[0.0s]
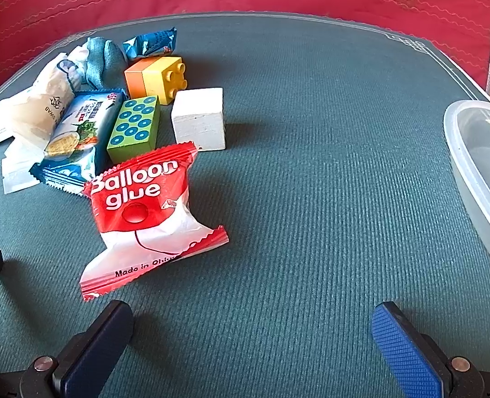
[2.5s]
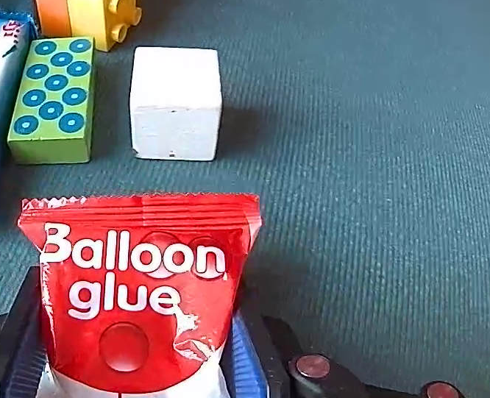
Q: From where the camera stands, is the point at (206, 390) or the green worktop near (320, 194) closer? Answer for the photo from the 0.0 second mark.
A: point at (206, 390)
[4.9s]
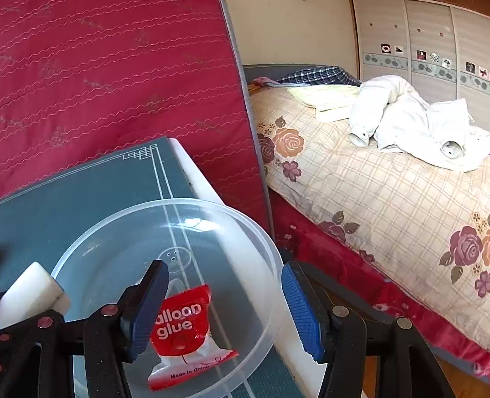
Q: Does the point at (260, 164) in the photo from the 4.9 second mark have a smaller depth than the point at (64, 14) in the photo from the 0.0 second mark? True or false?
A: False
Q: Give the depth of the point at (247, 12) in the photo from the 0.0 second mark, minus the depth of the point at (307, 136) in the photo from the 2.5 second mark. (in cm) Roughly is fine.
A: 26
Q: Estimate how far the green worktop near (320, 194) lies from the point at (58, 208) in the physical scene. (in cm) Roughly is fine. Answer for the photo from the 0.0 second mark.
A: 16
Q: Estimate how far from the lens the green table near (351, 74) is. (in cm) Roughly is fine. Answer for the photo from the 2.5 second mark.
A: 21
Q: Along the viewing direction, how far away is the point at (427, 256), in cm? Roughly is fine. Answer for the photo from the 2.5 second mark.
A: 16
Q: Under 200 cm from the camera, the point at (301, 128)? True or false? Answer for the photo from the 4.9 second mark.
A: True
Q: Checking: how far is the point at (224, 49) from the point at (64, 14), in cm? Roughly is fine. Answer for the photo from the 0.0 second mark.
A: 56
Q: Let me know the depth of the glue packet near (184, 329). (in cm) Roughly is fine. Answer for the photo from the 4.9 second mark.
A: 14
